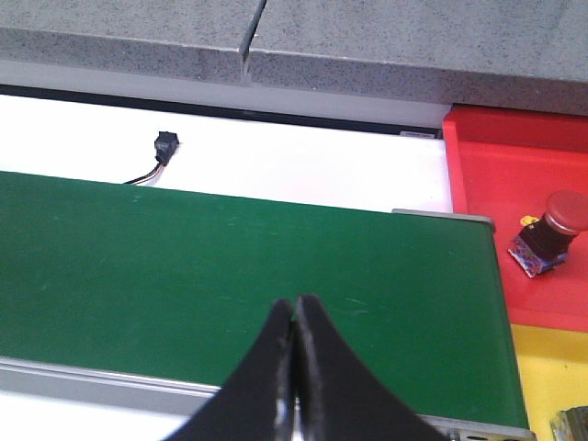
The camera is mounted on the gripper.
[INFO] fingertip distance (the red button at column 566, row 204): 31.8 cm
[INFO] required vertical gripper shift to the yellow tray at column 552, row 356, wrist frame: down: 15.6 cm
[INFO] the yellow tray at column 552, row 356 lateral side vs the fingertips: right
